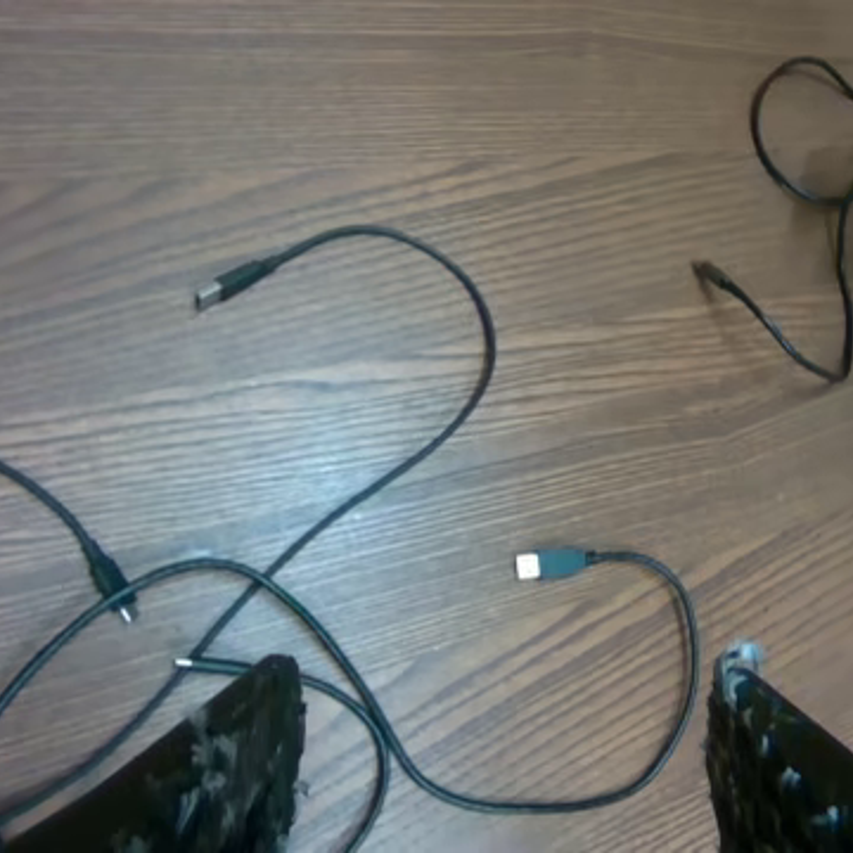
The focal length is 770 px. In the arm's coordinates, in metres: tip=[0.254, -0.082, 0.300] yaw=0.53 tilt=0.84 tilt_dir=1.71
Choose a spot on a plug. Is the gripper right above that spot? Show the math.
Plug: at (550, 565)
Going straight down, the gripper lands at: (263, 676)
Offset right in the image: about 0.149 m
Offset up in the image: about 0.061 m
Image right, in the arm's axes = (cos(yaw), sin(yaw)) = (cos(0.53), sin(0.53)) = (0.863, 0.506)
Image up, in the arm's axes = (-sin(yaw), cos(yaw)) = (-0.506, 0.863)
Move = offset right * image right + offset up * image up = 0.149 * (0.863, 0.506) + 0.061 * (-0.506, 0.863) = (0.098, 0.128) m
Goal = tip + move = (0.254, -0.082) + (0.098, 0.128) = (0.352, 0.046) m
Length of the move = sqrt(0.098^2 + 0.128^2) = 0.161 m
Lined up (within 0.02 m)? 0.161 >= 0.02, so no
